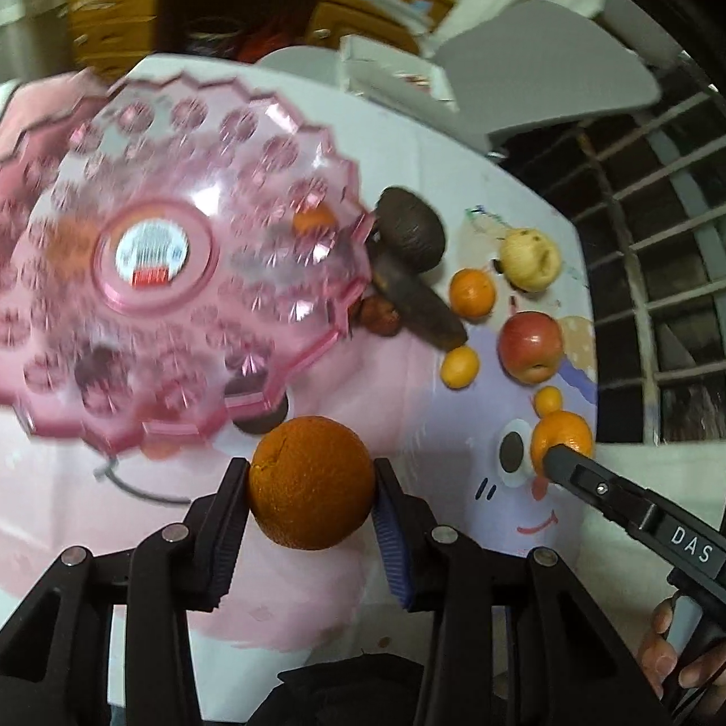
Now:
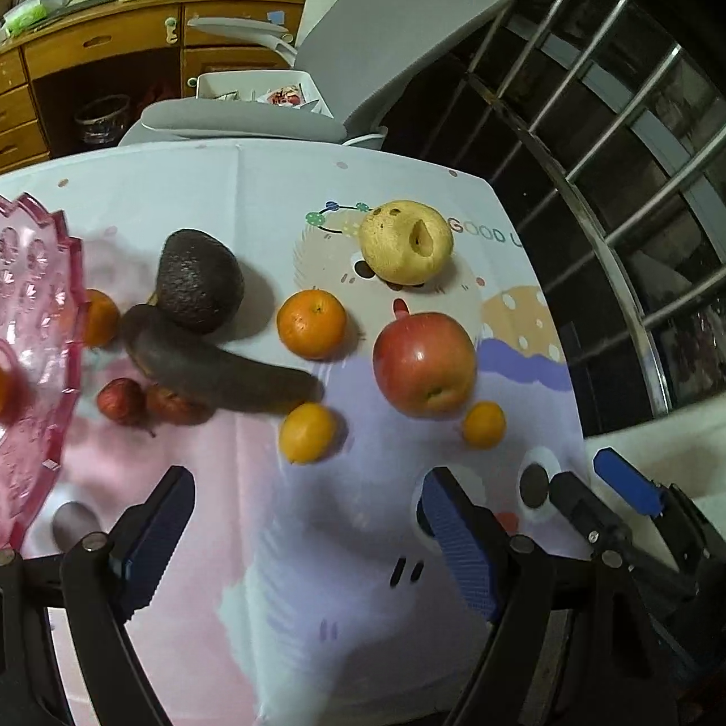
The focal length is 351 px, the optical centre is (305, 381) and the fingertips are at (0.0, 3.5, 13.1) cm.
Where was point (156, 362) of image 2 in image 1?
[394, 281]
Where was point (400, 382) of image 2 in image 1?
[519, 353]
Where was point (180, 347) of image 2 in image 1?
[411, 277]
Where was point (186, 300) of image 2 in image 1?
[417, 245]
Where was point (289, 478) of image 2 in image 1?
[437, 397]
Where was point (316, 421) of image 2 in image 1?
[471, 362]
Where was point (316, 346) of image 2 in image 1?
[477, 310]
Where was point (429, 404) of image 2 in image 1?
[526, 374]
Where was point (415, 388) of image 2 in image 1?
[527, 360]
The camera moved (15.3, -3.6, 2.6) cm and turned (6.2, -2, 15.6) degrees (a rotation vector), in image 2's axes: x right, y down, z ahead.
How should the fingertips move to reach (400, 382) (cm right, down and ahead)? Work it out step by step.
Same point in image 1: (519, 353)
Lens distortion: too large to triangulate
Depth by eye ≈ 19.7 cm
Right of the camera ≈ 5.5 cm
Down from the camera ≈ 0.0 cm
Offset = (right, down, depth) - fingertips = (5.5, 0.0, 19.7) - (0.0, 3.5, 13.1) = (5.5, -3.5, 6.6) cm
Between the fingers? no
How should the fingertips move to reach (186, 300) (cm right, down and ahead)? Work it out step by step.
Same point in image 1: (417, 245)
Lens distortion: too large to triangulate
Depth by eye ≈ 18.7 cm
Right of the camera ≈ -6.8 cm
Down from the camera ≈ -4.6 cm
Offset = (right, down, depth) - fingertips = (-6.8, -4.6, 18.7) - (0.0, 3.5, 13.1) = (-6.8, -8.1, 5.6) cm
Between the fingers? no
